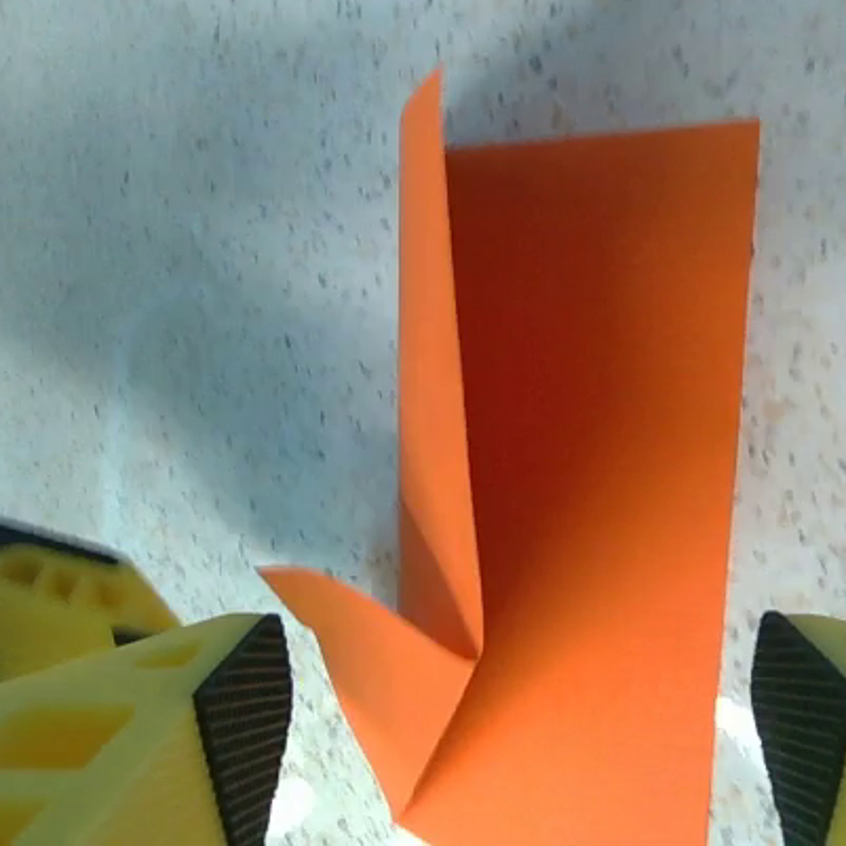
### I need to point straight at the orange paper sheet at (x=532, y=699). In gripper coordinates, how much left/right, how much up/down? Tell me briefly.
Move 0.4 centimeters right and 9.2 centimeters down.

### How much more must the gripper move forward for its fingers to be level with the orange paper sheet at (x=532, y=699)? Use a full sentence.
The fingertips would draw even with the orange paper sheet at (x=532, y=699) after a forward move of 7.3 centimeters.

